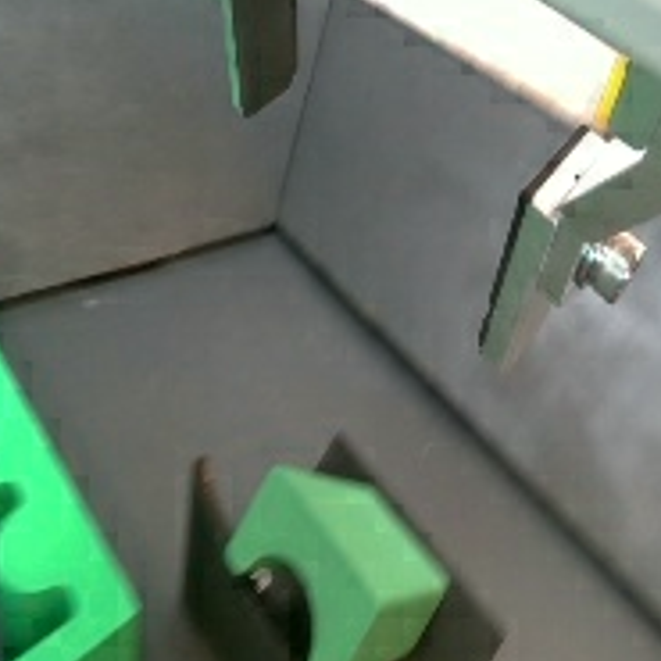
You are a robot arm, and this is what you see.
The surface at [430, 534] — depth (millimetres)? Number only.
349
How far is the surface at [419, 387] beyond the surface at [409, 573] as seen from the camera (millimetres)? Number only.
193
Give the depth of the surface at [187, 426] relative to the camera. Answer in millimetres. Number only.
357
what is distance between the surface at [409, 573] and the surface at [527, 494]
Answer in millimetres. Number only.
178
